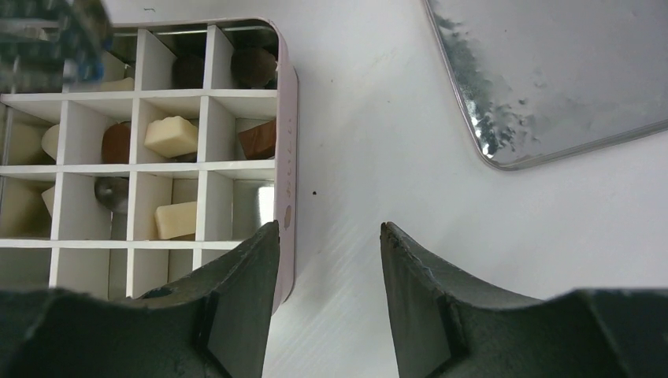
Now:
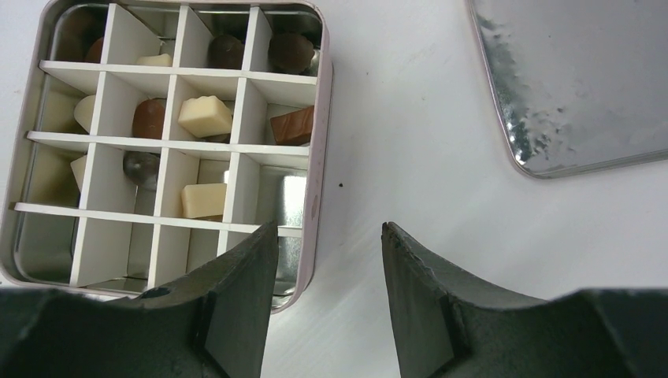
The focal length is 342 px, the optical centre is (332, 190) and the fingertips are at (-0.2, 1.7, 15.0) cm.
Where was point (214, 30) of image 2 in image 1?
[177, 50]
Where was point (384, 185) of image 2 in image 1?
[357, 189]
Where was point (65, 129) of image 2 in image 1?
[33, 160]
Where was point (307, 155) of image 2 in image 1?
[274, 167]
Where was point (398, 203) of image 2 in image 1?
[375, 206]
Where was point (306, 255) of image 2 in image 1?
[285, 265]
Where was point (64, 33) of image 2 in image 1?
[24, 65]
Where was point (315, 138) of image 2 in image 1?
[280, 150]
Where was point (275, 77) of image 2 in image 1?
[237, 93]
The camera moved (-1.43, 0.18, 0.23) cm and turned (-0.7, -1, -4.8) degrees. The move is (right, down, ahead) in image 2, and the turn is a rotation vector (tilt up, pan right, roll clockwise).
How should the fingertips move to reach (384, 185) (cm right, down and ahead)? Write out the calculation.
In image 1: (357, 189)
Lens distortion: small
Corrected for the turn = (357, 189) rotated by (0.7, 1, 4.8) degrees = (363, 187)
Parallax in x = 363 - 384 = -21 px
Pixels from centre = 363 - 332 = 31 px
Depth = (focal length * move right - pixels from centre * move ahead) / parallax = (342 * (-1.43) - 31 * 0.23) / (-21) = (-489.06 - 7.13) / (-21) = -496.19 / (-21) = 23.6 cm
Right of the camera = (x - centre x) * depth / focal length = (384 - 332) * 23.6 / 342 = 3.6 cm
Down from the camera = (y - centre y) * depth / focal length = (185 - 190) * 23.6 / 342 = -0.3 cm
Offset = (right, down, depth) - fingertips = (3.6, -0.3, 23.6) - (-0.2, 1.7, 15.0) = (3.8, -2.0, 8.6) cm
Would the fingertips close on that exact spot? no
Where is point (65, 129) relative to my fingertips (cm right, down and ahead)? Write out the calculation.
In image 1: (33, 160)
Lens distortion: small
Corrected for the turn = (33, 160) rotated by (0.7, 1, 4.8) degrees = (47, 132)
Parallax in x = 47 - 65 = -18 px
Pixels from centre = 47 - 332 = -285 px
Depth = (focal length * move right - pixels from centre * move ahead) / parallax = (342 * (-1.43) - (-285) * 0.23) / (-18) = (-489.06 - (-65.55)) / (-18) = -423.51 / (-18) = 23.5 cm
Right of the camera: about -18.5 cm
Down from the camera: about -4.2 cm
Offset = (right, down, depth) - fingertips = (-18.5, -4.2, 23.5) - (-0.2, 1.7, 15.0) = (-18.3, -5.9, 8.5) cm
Would the fingertips close on that exact spot? no
